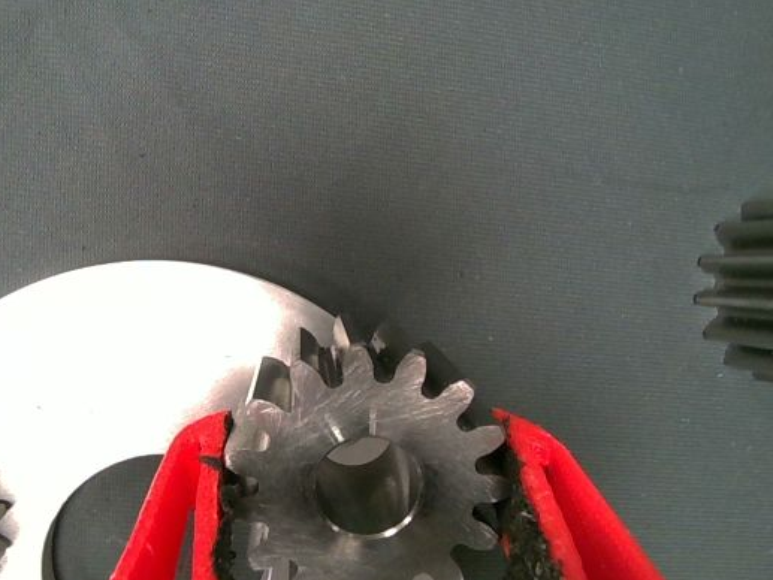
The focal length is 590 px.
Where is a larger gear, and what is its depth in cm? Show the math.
Pixel: (395, 477)
Edge pixels: (235, 430), (476, 510)
Size in the image = √((476 - 235)² + (510 - 430)²) = 254 px
Physical size ≈ 3.7 cm
Distance = focal length × physical size / size in the image = 590 × 3.7 / 254 = 8.6 cm
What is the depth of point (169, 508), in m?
0.076
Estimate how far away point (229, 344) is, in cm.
13.4
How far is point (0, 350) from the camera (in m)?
0.128
